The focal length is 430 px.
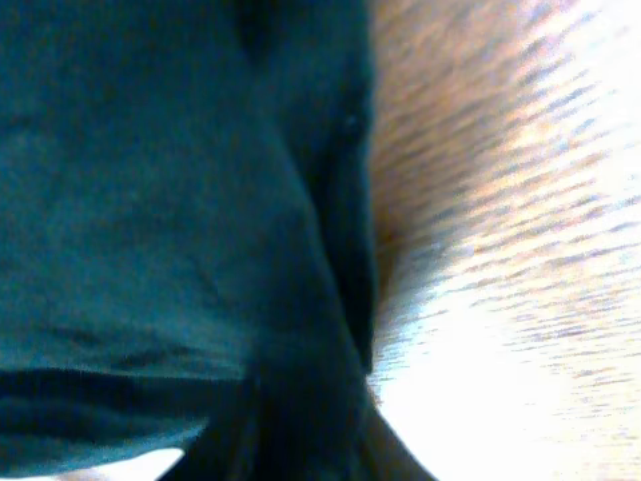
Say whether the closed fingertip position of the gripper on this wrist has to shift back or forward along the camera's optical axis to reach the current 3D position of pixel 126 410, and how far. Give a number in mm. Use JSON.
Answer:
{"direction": "forward", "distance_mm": 27}

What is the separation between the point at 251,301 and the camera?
7.5 centimetres

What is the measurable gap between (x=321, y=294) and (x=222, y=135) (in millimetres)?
30

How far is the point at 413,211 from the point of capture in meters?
0.060

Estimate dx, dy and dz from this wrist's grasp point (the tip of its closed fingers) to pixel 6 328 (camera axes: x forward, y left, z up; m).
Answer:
(0.007, 0.072, 0.013)

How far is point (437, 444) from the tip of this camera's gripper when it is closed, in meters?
0.037

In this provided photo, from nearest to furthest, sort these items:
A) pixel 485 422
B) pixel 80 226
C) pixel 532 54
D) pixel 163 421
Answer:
pixel 532 54 → pixel 80 226 → pixel 485 422 → pixel 163 421

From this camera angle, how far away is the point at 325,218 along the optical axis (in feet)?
0.205

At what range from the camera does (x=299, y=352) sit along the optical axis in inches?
3.09

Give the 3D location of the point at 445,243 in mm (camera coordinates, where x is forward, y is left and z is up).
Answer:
(62, -17, 0)

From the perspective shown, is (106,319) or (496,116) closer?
(496,116)

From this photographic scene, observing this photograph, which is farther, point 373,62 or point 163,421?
point 163,421

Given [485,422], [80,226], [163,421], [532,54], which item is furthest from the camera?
[163,421]

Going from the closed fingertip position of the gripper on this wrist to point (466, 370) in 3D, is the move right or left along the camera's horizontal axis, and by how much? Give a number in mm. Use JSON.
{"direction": "right", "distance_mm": 32}

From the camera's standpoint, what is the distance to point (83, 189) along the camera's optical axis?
0.066 meters

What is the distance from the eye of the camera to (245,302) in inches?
2.97

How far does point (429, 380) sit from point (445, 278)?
0.097ft

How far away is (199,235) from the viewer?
0.224ft

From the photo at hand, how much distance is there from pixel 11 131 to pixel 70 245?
0.022m

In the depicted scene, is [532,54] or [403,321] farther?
[403,321]

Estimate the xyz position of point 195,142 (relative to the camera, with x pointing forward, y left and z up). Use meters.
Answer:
(0.057, 0.017, 0.013)

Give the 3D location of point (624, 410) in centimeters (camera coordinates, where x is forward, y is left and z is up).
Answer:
(7.6, -5.2, -2.9)

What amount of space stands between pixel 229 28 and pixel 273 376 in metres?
0.059

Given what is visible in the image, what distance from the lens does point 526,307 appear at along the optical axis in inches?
2.60

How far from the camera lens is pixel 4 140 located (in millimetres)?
63

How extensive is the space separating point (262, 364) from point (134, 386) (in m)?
0.055

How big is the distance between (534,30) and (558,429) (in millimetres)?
77
